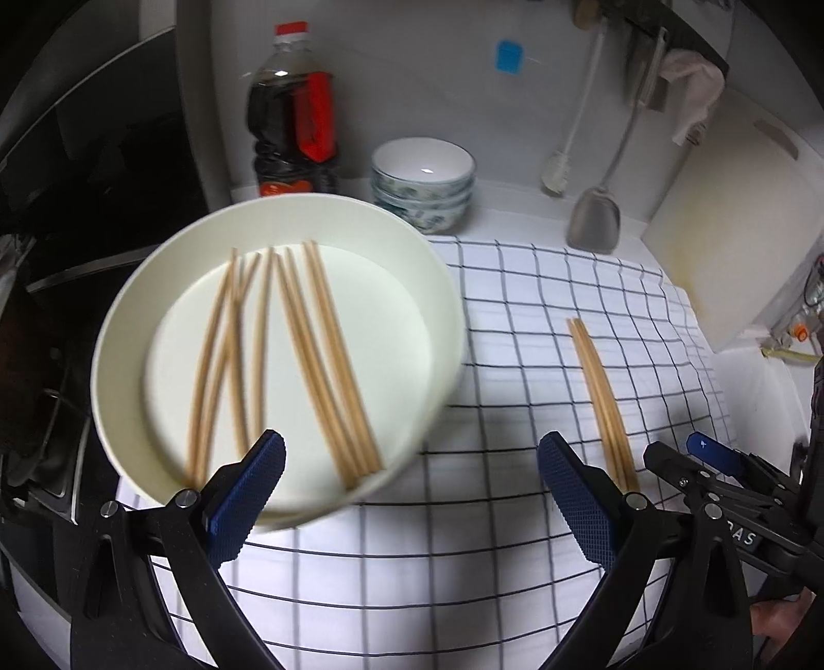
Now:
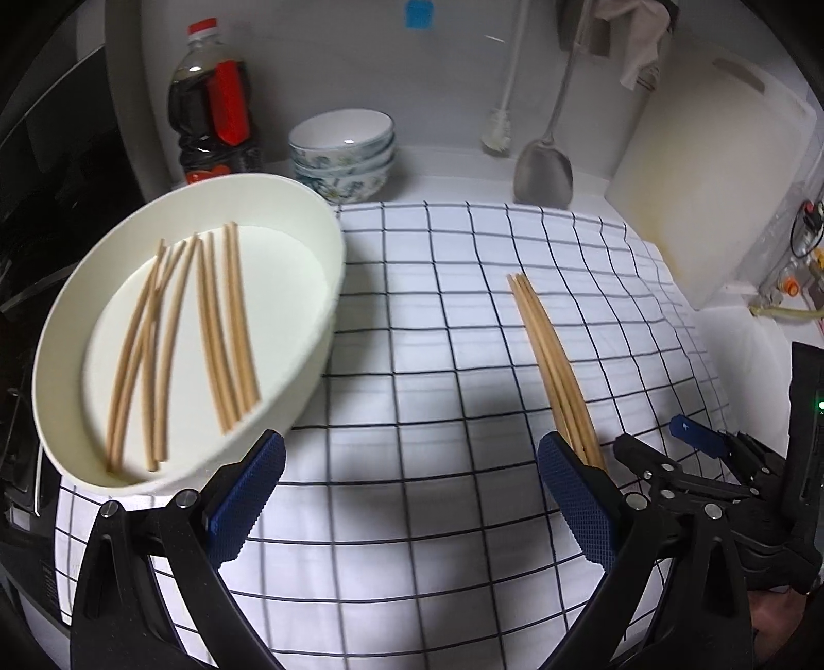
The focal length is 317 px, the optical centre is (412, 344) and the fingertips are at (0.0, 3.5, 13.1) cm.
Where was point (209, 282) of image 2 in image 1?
[296, 298]
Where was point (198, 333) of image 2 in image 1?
[290, 350]
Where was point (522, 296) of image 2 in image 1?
[579, 339]
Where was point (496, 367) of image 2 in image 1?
[560, 403]
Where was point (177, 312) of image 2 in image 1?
[264, 324]
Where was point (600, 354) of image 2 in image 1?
[638, 394]
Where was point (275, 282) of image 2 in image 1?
[368, 309]
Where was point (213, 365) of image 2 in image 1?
[314, 386]
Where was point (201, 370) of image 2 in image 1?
[300, 389]
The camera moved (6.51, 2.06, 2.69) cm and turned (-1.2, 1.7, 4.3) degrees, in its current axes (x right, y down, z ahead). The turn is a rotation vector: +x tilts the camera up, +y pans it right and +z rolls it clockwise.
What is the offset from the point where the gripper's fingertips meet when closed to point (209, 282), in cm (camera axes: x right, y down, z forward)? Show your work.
Same point in image 1: (296, 298)
Lens distortion: too large to triangulate
Estimated depth: about 23.1 cm
Right of the camera: about -17.6 cm
Down from the camera: about -5.4 cm
Offset = (right, down, depth) - fingertips = (-17.6, -5.4, 23.1) - (0.0, 3.5, 13.1) = (-17.6, -8.9, 10.0) cm
Between the fingers? no
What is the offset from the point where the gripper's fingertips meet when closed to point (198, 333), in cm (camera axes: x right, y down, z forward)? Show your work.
Same point in image 1: (290, 350)
Lens distortion: too large to triangulate
Estimated depth: about 20.7 cm
Right of the camera: about -16.8 cm
Down from the camera: about -0.9 cm
Offset = (right, down, depth) - fingertips = (-16.8, -0.9, 20.7) - (0.0, 3.5, 13.1) = (-16.8, -4.4, 7.6) cm
Between the fingers? no
